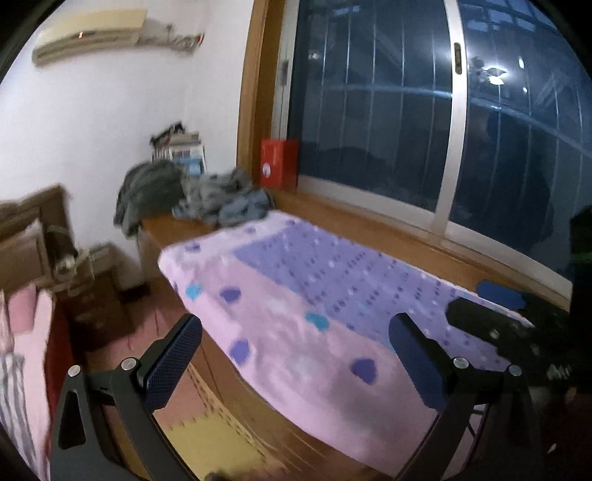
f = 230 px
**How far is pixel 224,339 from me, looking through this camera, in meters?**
0.323 m

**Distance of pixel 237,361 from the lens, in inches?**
11.4 in

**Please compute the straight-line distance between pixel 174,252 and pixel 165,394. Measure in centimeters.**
52.7 cm

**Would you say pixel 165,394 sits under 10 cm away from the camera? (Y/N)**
Y

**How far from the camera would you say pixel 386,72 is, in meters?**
0.508 m

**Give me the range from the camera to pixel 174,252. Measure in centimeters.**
52.4 cm

